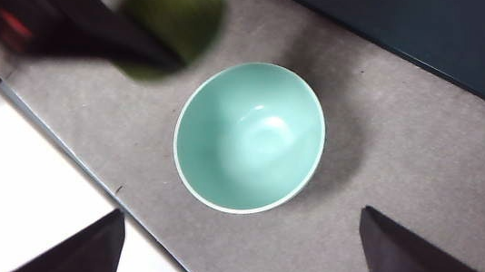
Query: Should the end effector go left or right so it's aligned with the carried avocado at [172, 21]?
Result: left
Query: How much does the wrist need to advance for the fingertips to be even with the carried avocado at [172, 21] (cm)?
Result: 9.3 cm
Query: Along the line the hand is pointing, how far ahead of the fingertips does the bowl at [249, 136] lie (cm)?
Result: 23.1 cm
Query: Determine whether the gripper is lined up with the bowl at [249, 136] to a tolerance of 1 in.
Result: no
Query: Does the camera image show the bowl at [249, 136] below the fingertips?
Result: no
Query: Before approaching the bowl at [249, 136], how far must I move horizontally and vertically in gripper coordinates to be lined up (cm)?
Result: right: 0.6 cm, down: 7.1 cm
